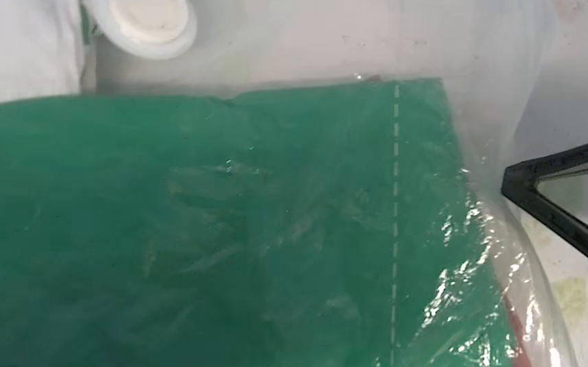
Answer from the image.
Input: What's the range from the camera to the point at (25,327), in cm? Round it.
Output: 21 cm
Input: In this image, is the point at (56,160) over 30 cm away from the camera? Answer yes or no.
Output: No
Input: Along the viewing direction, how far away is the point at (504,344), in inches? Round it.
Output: 9 in
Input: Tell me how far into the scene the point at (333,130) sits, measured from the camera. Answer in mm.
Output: 253 mm
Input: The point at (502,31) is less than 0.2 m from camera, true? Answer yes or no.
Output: No
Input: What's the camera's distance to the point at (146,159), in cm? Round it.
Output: 24 cm
